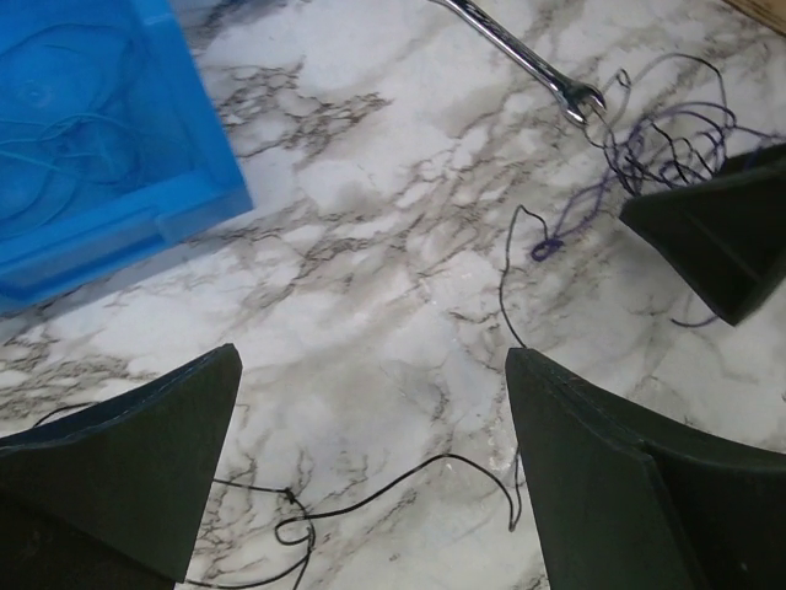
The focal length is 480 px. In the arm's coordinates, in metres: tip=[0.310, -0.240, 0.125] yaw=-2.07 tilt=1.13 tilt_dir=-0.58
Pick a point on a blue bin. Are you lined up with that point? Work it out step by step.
Blue bin: at (118, 166)
Where the gripper would land, going straight down: (350, 386)
Gap right in the picture ≈ -0.124 m
Gap up in the picture ≈ 0.110 m
Picture right, in the arm's axes = (cos(yaw), sin(yaw)) = (cos(-2.07), sin(-2.07)) = (-0.479, -0.878)
Picture up, in the arm's axes = (-sin(yaw), cos(yaw)) = (0.878, -0.479)
Move = gap right × picture right + gap up × picture up = -0.124 × (-0.479, -0.878) + 0.110 × (0.878, -0.479) = (0.156, 0.056) m
Target = tip + move = (0.310, -0.240) + (0.156, 0.056) = (0.466, -0.184) m
Length of the move = √(0.156² + 0.056²) = 0.166 m
Lined up (within 0.02 m)? 0.166 ≥ 0.02, so no
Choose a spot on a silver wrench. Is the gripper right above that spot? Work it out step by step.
Silver wrench: at (574, 95)
Where the gripper would land, going straight down: (350, 386)
Gap right in the picture ≈ 0.137 m
Gap up in the picture ≈ 0.183 m
Picture right, in the arm's axes = (cos(yaw), sin(yaw)) = (cos(-2.07), sin(-2.07)) = (-0.479, -0.878)
Picture up, in the arm's axes = (-sin(yaw), cos(yaw)) = (0.878, -0.479)
Move = gap right × picture right + gap up × picture up = 0.137 × (-0.479, -0.878) + 0.183 × (0.878, -0.479) = (0.095, -0.208) m
Target = tip + move = (0.310, -0.240) + (0.095, -0.208) = (0.405, -0.448) m
Length of the move = √(0.095² + (-0.208)²) = 0.229 m
Lined up (within 0.02 m)? 0.229 ≥ 0.02, so no
